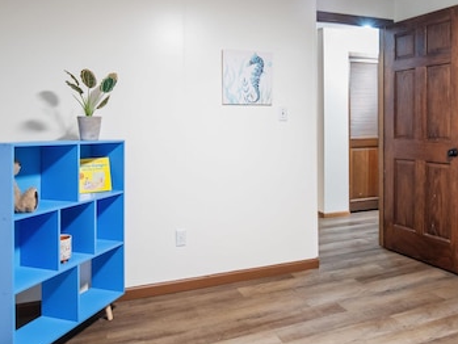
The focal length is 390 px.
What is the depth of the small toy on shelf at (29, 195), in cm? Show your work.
Edge pixels: (18, 161), (18, 213)
Real size: about 25.0 cm
Apparent size = 213 - 161 = 52 px
Distance = focal length * real size / apparent size = 390 * 25.0 / 52 = 187.5 cm
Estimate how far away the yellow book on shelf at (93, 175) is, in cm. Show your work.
Edge pixels: (95, 157), (95, 193)
Real size: about 21.2 cm
Apparent size = 193 - 157 = 36 px
Distance = focal length * real size / apparent size = 390 * 21.2 / 36 = 229.7 cm
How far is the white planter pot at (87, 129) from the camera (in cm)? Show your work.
Edge pixels: (89, 116), (89, 141)
Real size: about 14.5 cm
Apparent size = 141 - 116 = 25 px
Distance = focal length * real size / apparent size = 390 * 14.5 / 25 = 226.2 cm
